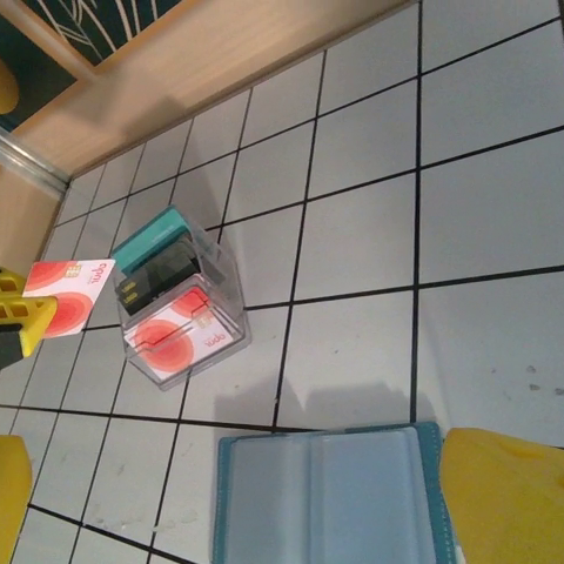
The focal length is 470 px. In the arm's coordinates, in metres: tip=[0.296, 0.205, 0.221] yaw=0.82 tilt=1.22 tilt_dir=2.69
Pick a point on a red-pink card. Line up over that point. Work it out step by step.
Red-pink card: pixel (74, 282)
Going straight down, the gripper lands at: (505, 557)
Gap right in the picture ≈ -0.162 m
Gap up in the picture ≈ 0.153 m
Picture right, in the arm's axes = (cos(yaw), sin(yaw)) = (cos(0.82), sin(0.82)) = (0.682, 0.731)
Picture up, in the arm's axes = (-sin(yaw), cos(yaw)) = (-0.731, 0.682)
Move = gap right * picture right + gap up * picture up = -0.162 * (0.682, 0.731) + 0.153 * (-0.731, 0.682) = (-0.222, -0.014) m
Goal = tip + move = (0.296, 0.205) + (-0.222, -0.014) = (0.074, 0.191) m
Distance to move = sqrt((-0.222)^2 + (-0.014)^2) = 0.222 m
Lined up to begin with (within 0.02 m)? 0.222 >= 0.02, so no
